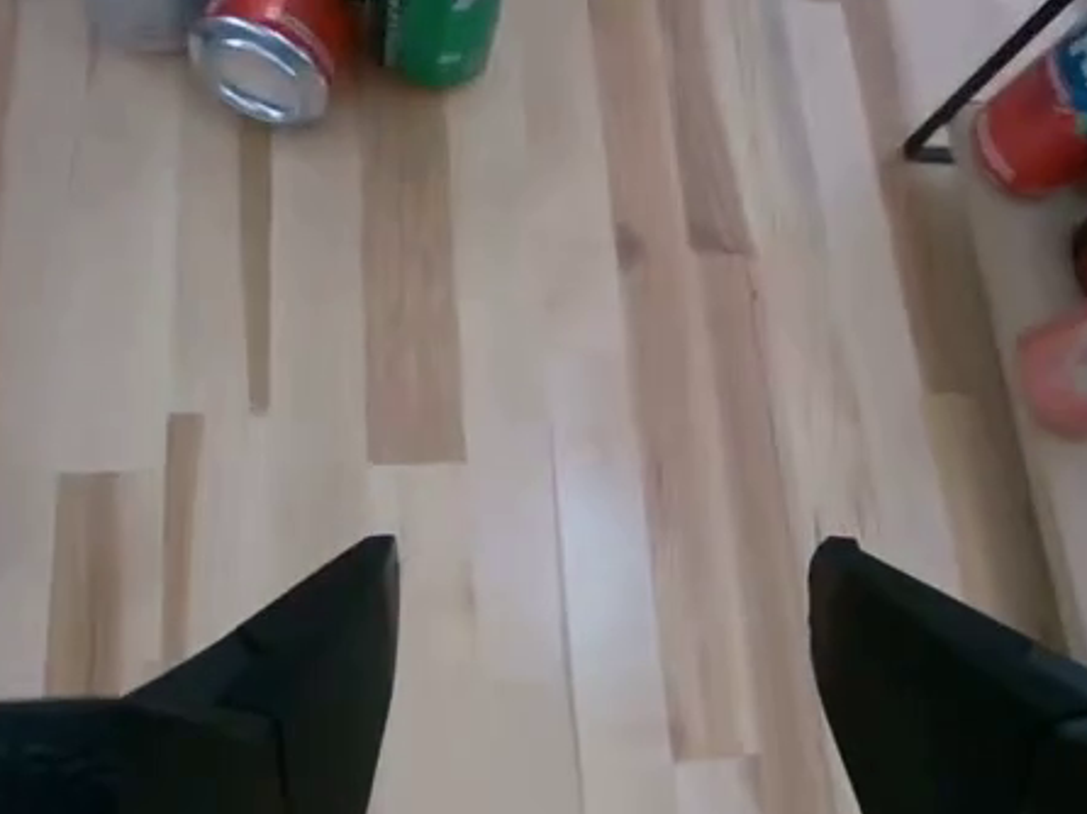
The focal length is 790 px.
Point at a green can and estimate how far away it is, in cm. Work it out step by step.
Location: (435, 32)
Edge pixels: (374, 42), (491, 42)
Span in the image = 491 - 374 = 117 px
Physical span ≈ 6.0 cm
Depth = focal length × physical span / span in the image = 790 × 6.0 / 117 = 40.5 cm
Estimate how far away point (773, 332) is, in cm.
43.2
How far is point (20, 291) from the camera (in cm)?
35.3
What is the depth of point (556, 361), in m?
0.400
